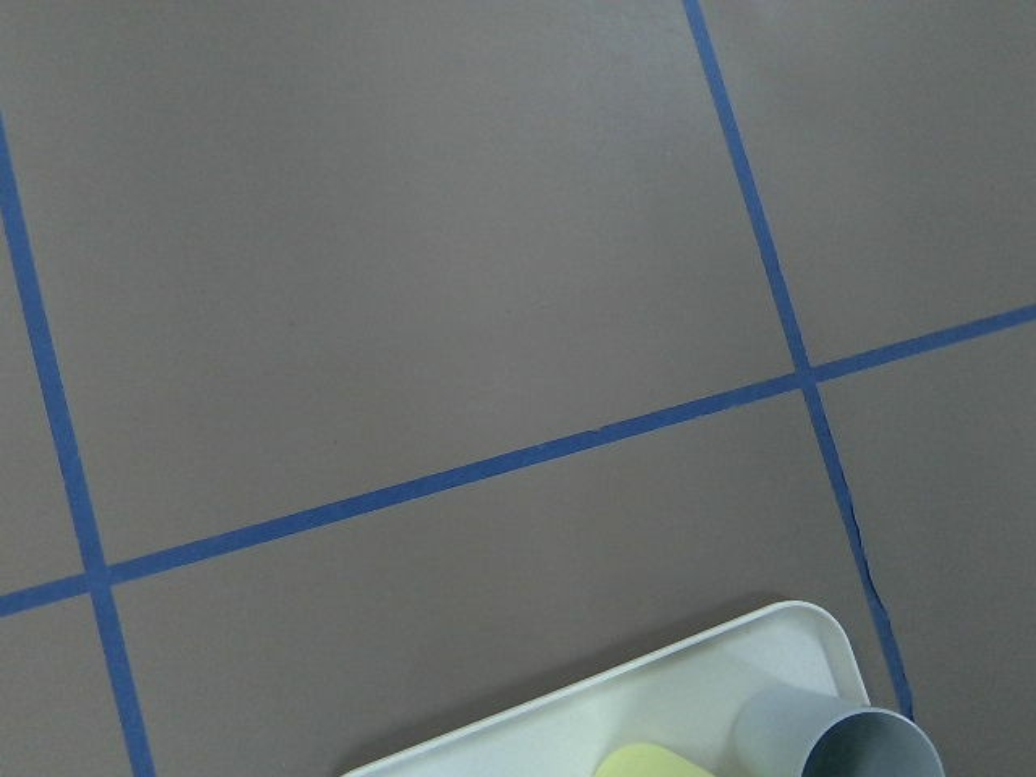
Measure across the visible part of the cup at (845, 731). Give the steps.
Actual size ≈ 9.7 cm
Edge pixels: (734, 731), (923, 731)
Size in the image = 923 - 734 = 189 px
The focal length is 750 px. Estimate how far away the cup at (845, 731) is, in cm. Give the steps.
Depth = focal length · actual size / size in the image = 750 · 9.7 / 189 = 38.5 cm
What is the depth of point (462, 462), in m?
0.41
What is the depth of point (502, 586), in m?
0.41
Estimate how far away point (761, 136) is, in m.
0.46
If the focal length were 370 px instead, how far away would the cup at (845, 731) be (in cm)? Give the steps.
Depth = focal length · actual size / size in the image = 370 · 9.7 / 189 = 19.0 cm
